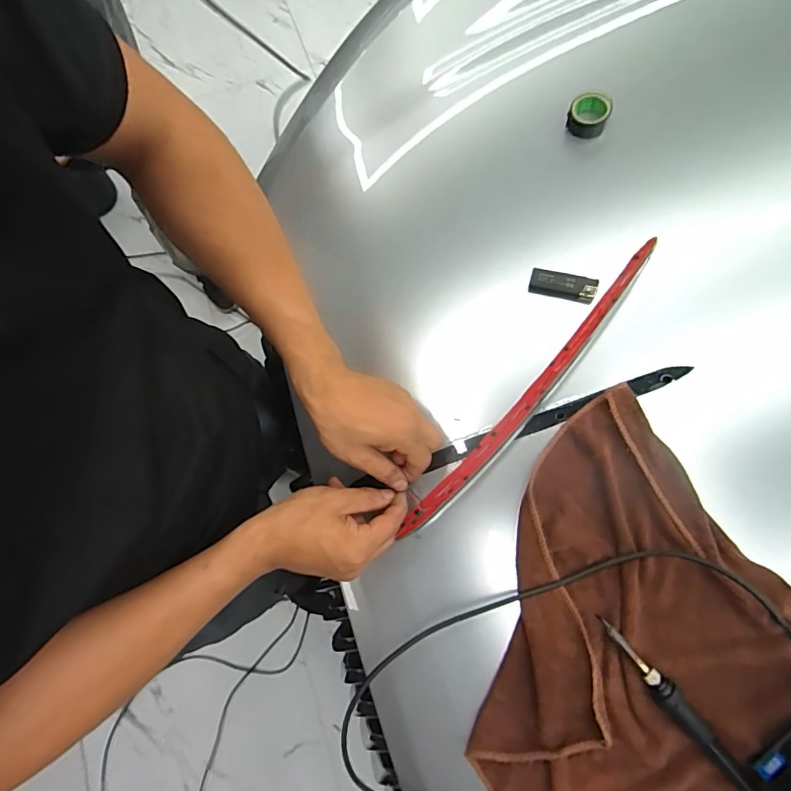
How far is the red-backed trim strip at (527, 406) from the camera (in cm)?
47.0
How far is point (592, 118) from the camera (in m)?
0.530
